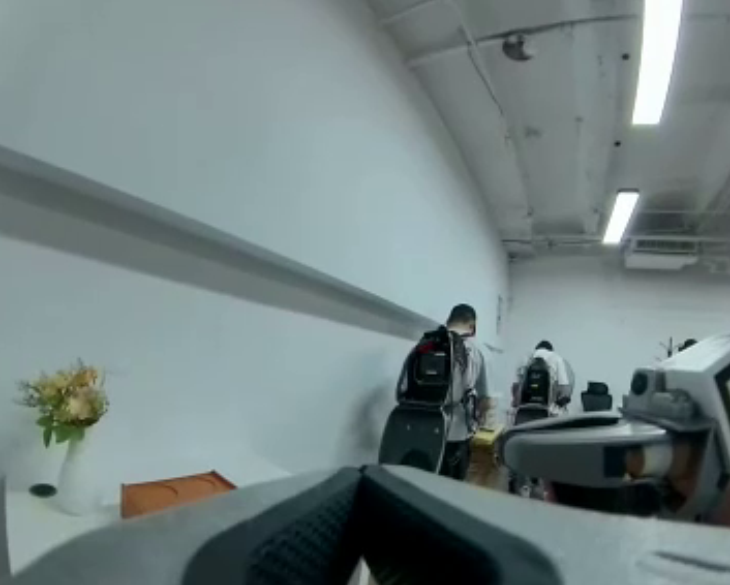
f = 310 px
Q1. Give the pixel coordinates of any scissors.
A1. I don't see the scissors anywhere in the frame.

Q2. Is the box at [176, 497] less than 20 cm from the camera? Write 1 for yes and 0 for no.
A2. 0

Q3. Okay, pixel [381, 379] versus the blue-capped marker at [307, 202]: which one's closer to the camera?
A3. I can't find the blue-capped marker in this picture.

